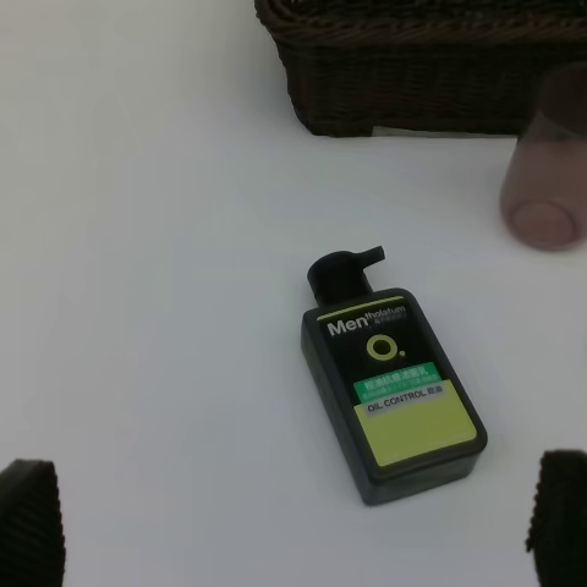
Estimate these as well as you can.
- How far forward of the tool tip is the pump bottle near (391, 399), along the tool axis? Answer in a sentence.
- Along where the gripper points, the separation between its tips and the pump bottle near (391, 399) is 22.2 centimetres.
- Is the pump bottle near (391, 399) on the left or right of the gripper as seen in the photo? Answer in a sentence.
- Relative to the gripper, the pump bottle near (391, 399) is on the right.
